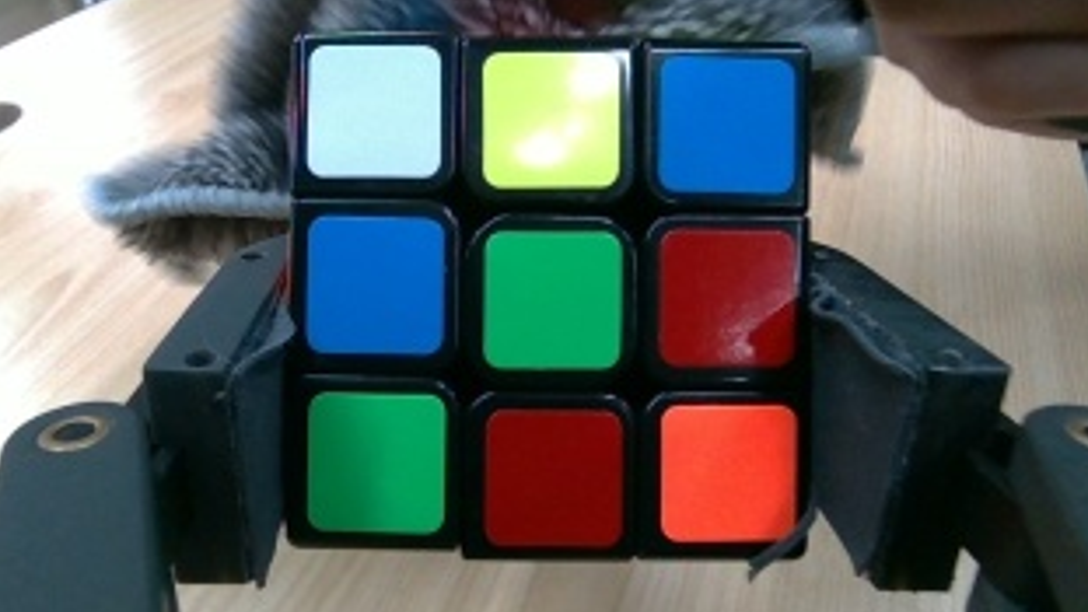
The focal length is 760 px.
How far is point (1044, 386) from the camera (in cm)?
21.4
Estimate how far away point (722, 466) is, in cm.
8.8
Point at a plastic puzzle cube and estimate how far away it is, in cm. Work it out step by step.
Pixel: (550, 372)
Edges: (547, 40), (547, 554)
Size in pixels = 554 - 40 = 514 px
Physical size ≈ 6.0 cm
Distance from the camera = focal length × physical size / size in pixels = 760 × 6.0 / 514 = 8.9 cm
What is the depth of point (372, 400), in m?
0.089
